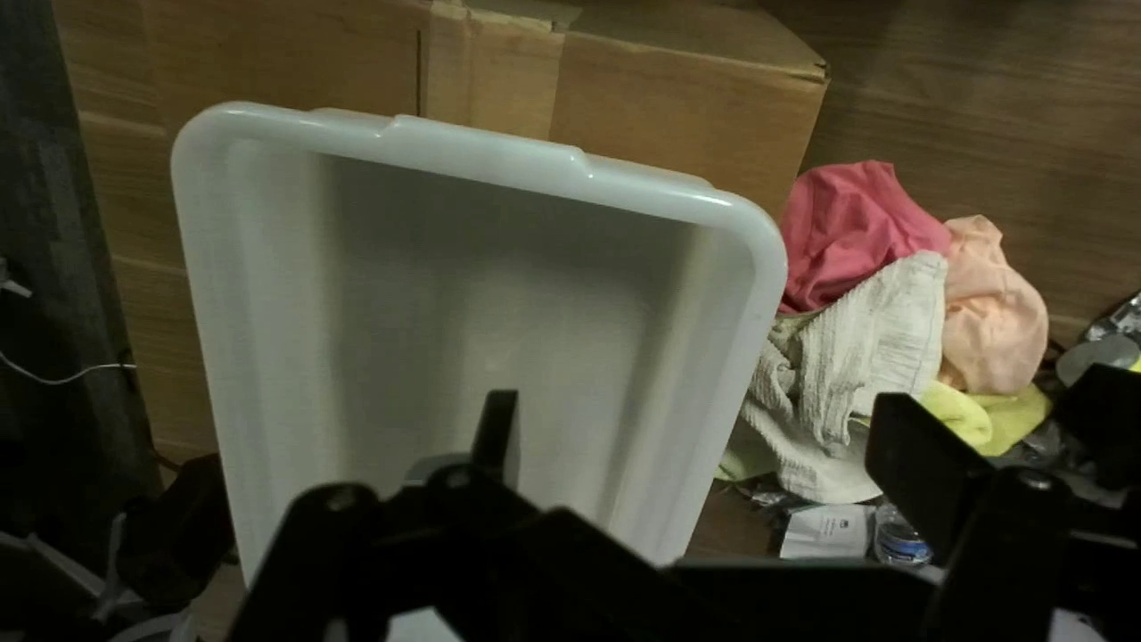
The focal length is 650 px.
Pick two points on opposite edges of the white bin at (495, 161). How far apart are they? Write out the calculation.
Actual size ≈ 27.1 cm
Opposite edges: (201, 343), (771, 319)
Apparent size = √((771 - 201)² + (343 - 319)²) = 571 px
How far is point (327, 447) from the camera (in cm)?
41.1
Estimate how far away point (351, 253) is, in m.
0.35
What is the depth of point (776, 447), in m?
0.66
